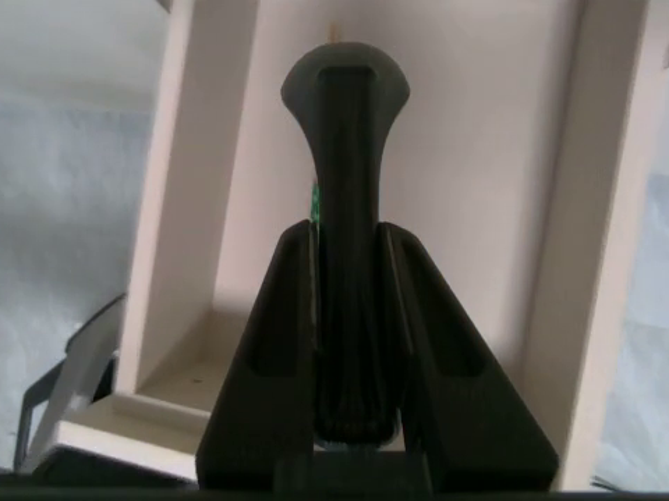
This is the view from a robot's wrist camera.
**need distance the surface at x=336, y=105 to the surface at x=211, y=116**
31.6 centimeters.

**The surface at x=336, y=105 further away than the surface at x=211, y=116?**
Nope.

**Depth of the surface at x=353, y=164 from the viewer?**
12.9 centimeters.

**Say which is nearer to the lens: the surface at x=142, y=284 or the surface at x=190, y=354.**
The surface at x=142, y=284.

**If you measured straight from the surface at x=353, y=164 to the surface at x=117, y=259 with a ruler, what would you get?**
96.0 centimeters.

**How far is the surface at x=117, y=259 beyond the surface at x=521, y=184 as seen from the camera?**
49.6 centimeters.

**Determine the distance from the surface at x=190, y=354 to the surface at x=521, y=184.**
37.6 centimeters.

